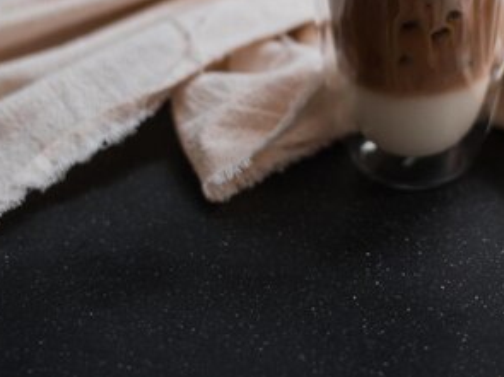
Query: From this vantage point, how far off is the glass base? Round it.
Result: 62 centimetres
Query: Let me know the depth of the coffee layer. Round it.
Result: 58 centimetres
